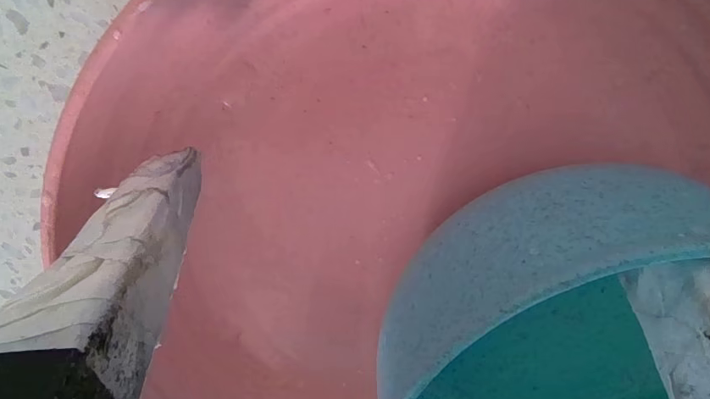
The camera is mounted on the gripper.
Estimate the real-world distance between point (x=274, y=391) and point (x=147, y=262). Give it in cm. 9.4
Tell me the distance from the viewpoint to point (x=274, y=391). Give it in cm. 17.3
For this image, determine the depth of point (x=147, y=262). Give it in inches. 3.7
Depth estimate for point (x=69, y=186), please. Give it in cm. 12.1
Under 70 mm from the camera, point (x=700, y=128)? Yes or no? No.
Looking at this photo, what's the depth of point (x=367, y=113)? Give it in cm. 13.8
